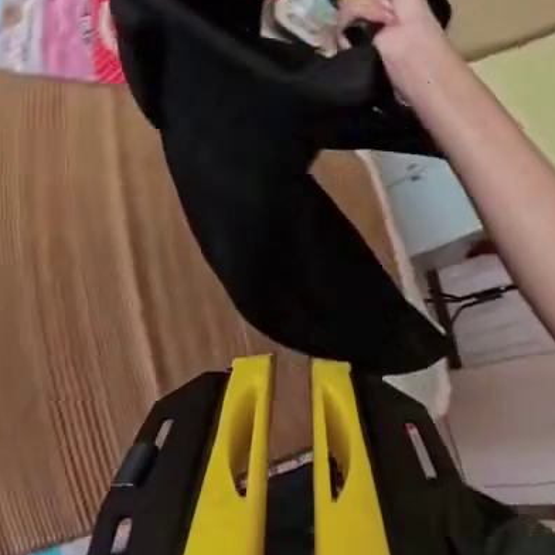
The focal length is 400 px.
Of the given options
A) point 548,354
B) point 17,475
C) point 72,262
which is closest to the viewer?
point 17,475

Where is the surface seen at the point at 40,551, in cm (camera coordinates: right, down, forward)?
(-33.5, 34.9, 39.8)

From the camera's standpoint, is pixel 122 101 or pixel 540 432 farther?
pixel 540 432

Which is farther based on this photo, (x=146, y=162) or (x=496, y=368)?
(x=496, y=368)

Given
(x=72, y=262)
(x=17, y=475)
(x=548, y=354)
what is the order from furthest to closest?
(x=548, y=354), (x=72, y=262), (x=17, y=475)

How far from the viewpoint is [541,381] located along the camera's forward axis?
192.9cm

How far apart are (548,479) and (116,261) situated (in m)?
2.640

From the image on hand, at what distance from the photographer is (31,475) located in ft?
1.454

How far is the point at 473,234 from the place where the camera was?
193.9cm

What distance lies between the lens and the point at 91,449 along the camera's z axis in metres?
0.510

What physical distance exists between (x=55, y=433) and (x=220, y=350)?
320mm

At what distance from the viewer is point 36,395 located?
0.494 m

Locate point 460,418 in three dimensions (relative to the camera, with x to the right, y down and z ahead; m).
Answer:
(1.225, 0.893, 2.346)

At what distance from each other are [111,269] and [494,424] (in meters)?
2.419

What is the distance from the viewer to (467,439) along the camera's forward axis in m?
2.305

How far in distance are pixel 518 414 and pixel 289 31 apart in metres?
2.299

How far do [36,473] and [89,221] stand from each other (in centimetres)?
41.2

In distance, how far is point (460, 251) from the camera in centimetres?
220.6

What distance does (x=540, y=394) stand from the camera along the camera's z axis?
1936 mm

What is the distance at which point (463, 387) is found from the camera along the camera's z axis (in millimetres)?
2323

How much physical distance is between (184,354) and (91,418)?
0.637ft

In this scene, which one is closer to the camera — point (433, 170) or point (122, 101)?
point (122, 101)

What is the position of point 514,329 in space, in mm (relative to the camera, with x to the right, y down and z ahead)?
(1412, 252, 2110)
